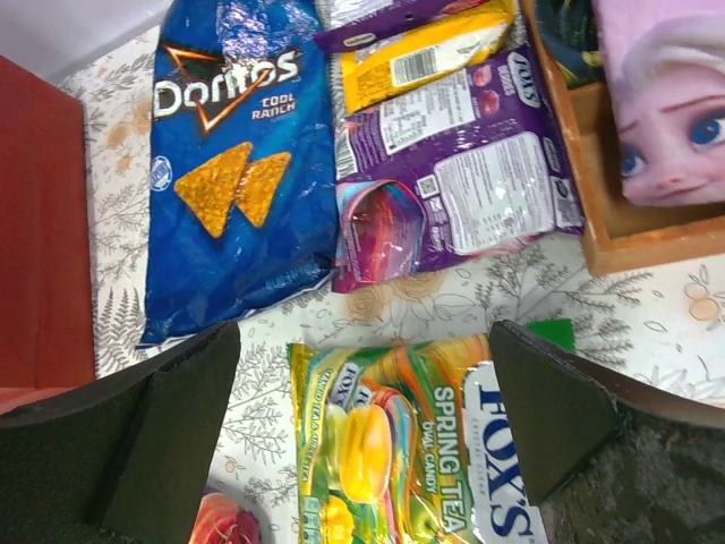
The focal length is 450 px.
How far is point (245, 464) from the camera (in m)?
0.31
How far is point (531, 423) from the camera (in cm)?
11.4
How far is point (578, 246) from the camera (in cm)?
25.7
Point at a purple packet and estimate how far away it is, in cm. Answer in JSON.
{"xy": [471, 142], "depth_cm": 26.4}
